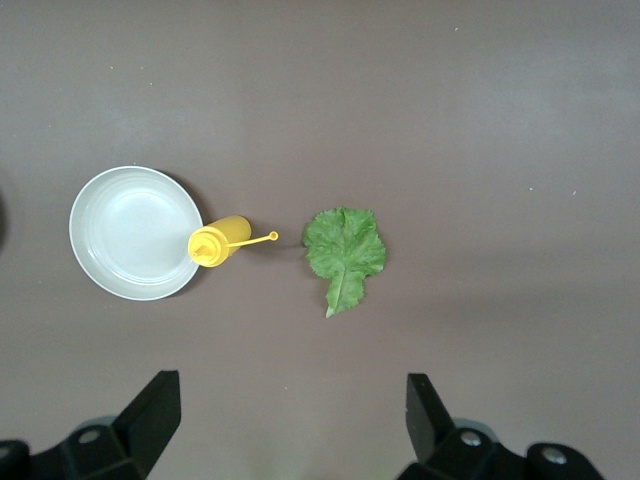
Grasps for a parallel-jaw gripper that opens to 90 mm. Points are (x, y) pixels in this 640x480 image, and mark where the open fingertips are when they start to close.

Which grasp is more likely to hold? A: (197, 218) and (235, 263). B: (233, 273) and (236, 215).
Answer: A

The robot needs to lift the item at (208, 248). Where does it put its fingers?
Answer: [[197, 219], [230, 266]]

